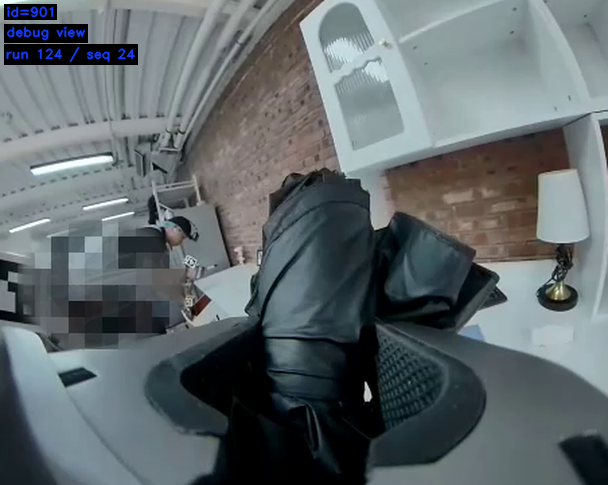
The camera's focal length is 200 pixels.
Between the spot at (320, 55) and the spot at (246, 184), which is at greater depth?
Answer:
The farther one is the spot at (246, 184).
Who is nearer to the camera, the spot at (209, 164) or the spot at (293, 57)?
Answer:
The spot at (293, 57) is nearer the lens.
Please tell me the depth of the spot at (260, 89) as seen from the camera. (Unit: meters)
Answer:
I'd say 1.23m.
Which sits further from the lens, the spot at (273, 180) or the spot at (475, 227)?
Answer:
That would be the spot at (273, 180).
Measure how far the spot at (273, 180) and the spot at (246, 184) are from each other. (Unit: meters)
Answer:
Close to 0.42m.
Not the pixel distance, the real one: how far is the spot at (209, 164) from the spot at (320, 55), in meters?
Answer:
Close to 2.14m.
